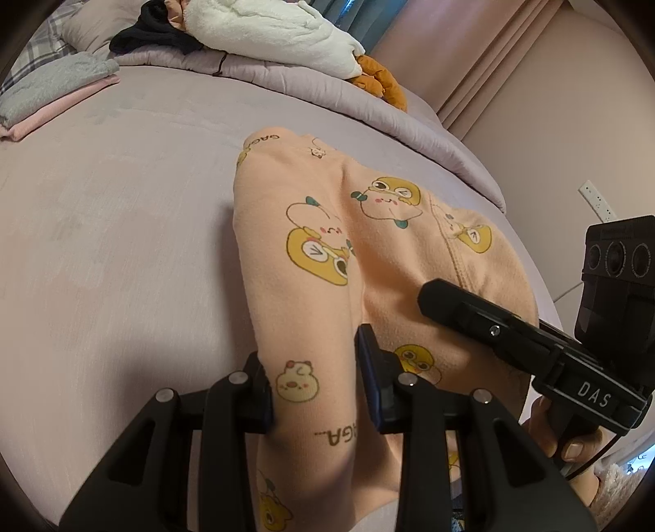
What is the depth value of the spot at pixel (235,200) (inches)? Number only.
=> 4.4
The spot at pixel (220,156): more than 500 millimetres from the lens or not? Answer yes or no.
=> no
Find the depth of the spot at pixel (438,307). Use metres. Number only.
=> 0.095
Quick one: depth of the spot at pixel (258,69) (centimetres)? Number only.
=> 41.5
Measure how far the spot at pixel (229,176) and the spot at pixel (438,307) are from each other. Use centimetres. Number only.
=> 21.3
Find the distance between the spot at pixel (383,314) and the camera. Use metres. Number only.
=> 0.113
